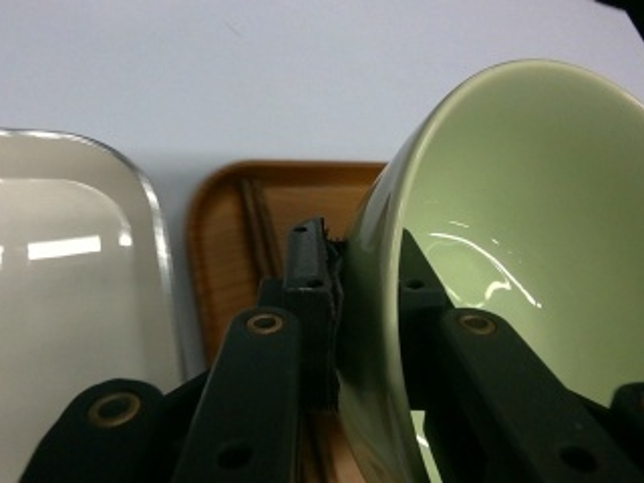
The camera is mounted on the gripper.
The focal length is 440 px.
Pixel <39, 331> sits 130 millimeters from the camera.
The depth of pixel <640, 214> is 122 millimeters.
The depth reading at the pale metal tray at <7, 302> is 128 millimeters.
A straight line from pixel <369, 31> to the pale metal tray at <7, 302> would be 244 millimeters long.
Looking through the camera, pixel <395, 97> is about 260 millimeters away.
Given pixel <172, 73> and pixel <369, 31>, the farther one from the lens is pixel <369, 31>.
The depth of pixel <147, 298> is 147 millimeters.
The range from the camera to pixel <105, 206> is 153 millimeters.
